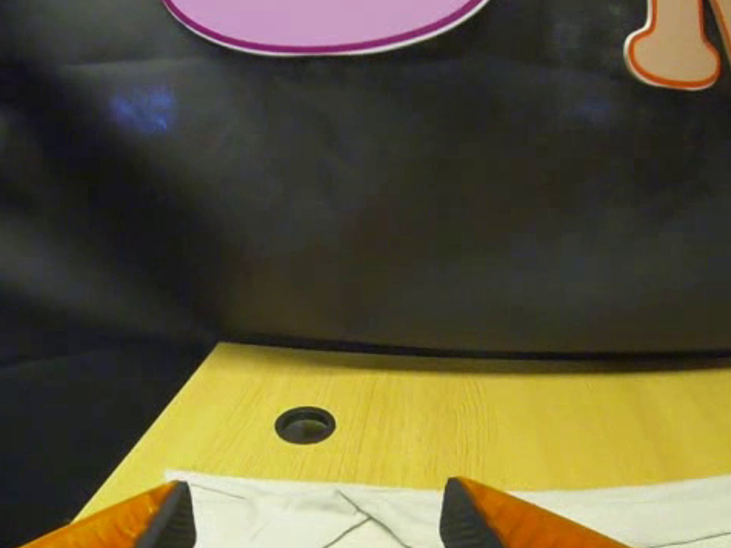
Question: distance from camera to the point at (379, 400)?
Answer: 438 mm

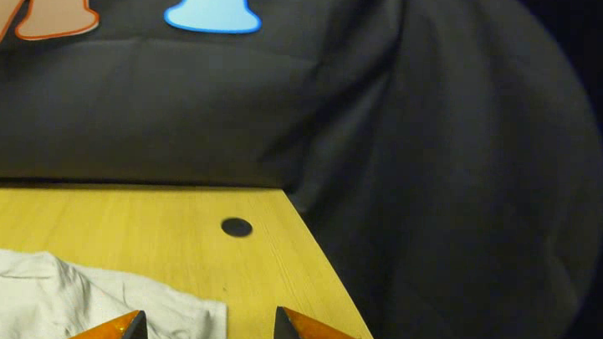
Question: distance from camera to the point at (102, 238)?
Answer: 280 mm

